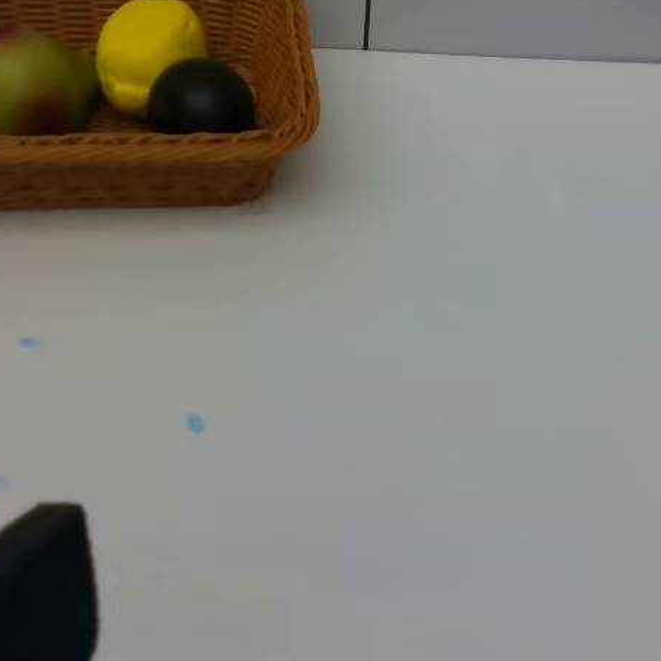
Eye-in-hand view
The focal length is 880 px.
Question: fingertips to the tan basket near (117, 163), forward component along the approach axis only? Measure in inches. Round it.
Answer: 15 in

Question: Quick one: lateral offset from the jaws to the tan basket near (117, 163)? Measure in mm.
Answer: Left by 156 mm

